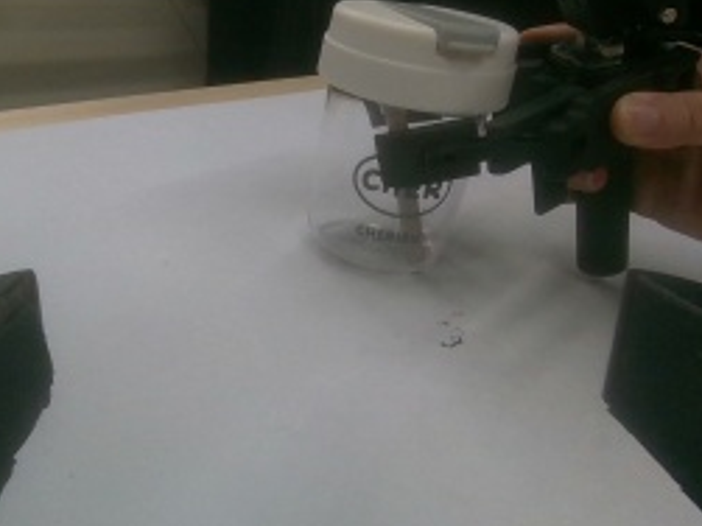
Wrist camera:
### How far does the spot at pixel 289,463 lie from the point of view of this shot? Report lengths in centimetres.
18.7 centimetres

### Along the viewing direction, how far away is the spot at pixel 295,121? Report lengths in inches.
19.0 inches

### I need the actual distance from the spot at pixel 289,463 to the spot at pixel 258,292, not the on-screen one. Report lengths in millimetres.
94 millimetres

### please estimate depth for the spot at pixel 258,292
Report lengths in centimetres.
26.4 centimetres

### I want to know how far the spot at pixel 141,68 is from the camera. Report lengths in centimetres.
169.9 centimetres

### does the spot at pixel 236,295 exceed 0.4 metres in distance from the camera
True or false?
false

